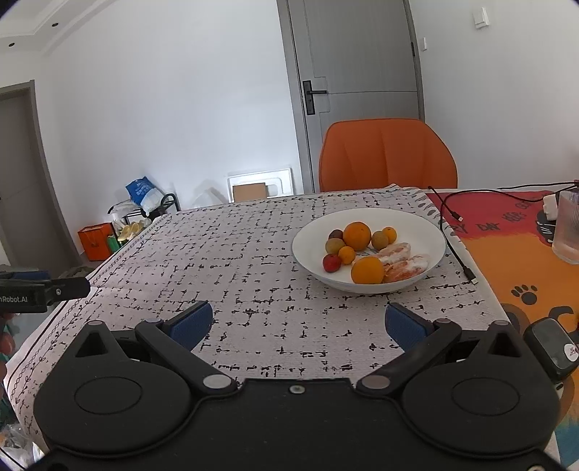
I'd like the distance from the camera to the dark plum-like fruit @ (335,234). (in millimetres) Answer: 394
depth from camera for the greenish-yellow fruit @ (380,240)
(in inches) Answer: 14.5
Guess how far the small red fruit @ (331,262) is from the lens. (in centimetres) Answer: 34.3
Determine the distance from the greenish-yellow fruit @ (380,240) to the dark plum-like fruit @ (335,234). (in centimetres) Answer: 6.6
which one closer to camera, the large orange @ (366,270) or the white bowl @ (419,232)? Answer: large orange
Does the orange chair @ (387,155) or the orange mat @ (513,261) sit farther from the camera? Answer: orange chair
